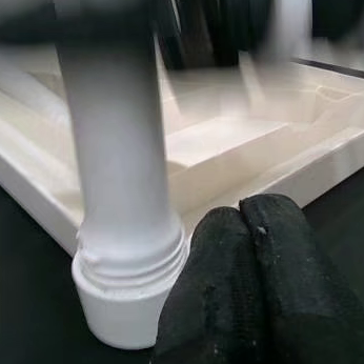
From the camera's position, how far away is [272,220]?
8.0cm

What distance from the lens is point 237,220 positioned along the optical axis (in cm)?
8.4

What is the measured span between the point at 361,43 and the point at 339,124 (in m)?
0.223

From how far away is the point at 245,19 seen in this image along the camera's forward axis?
13.5 centimetres

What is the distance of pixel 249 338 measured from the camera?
0.060 meters

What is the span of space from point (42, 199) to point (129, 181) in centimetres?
9.7

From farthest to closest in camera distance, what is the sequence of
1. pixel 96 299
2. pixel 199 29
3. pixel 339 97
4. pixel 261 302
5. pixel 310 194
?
pixel 339 97, pixel 310 194, pixel 96 299, pixel 199 29, pixel 261 302

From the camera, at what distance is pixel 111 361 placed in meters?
0.203

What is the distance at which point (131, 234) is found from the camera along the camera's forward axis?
0.597 feet

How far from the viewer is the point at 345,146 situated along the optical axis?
308mm

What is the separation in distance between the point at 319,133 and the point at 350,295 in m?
0.293

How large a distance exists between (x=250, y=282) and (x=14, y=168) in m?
0.238

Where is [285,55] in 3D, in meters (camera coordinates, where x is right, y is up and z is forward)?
(0.035, 0.043, 0.142)

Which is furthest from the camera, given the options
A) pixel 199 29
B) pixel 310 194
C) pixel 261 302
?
pixel 310 194

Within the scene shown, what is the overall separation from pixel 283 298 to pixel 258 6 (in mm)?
101

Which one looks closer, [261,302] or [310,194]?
[261,302]

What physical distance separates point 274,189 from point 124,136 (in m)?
0.128

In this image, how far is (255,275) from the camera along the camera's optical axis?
6.9 centimetres

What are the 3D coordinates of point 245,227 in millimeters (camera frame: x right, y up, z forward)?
(12, -9, 82)

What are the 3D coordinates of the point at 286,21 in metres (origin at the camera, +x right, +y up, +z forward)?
(0.034, 0.052, 0.136)

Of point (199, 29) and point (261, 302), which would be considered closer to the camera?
point (261, 302)

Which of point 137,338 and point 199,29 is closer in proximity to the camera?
point 199,29

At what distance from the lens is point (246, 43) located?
14.0 cm
